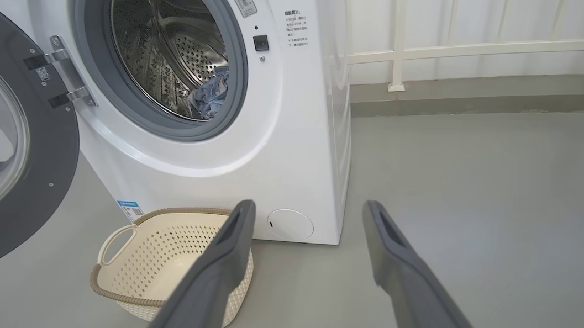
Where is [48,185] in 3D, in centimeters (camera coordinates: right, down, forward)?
(-44.3, 3.9, 49.5)

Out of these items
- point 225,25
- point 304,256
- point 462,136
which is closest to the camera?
point 225,25

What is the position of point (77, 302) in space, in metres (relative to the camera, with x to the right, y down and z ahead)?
(-0.499, 0.322, 0.628)

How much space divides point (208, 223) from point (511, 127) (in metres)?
1.086

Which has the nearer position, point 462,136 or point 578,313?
point 578,313

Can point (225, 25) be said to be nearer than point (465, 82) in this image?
Yes

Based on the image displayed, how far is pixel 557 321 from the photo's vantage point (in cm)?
41.7

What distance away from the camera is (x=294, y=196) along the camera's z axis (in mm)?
551

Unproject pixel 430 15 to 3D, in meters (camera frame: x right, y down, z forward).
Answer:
(0.536, -0.575, 1.020)

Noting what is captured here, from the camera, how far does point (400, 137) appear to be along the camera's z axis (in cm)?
102.5

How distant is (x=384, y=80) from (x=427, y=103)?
8.41 inches

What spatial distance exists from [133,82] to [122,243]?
0.349 metres

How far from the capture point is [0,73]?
0.411 meters

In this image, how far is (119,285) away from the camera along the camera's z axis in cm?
55.2

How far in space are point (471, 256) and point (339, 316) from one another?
304 millimetres

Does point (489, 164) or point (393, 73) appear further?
point (393, 73)

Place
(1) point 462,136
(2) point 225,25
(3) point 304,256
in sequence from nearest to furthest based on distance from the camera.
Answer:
(2) point 225,25 → (3) point 304,256 → (1) point 462,136

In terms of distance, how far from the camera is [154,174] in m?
0.610

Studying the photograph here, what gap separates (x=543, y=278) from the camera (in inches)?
18.93

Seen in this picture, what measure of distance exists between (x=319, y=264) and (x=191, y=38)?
0.663 metres

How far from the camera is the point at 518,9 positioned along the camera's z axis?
3.121ft

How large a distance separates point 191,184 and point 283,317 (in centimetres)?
33.0

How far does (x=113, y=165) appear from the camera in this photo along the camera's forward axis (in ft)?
2.058
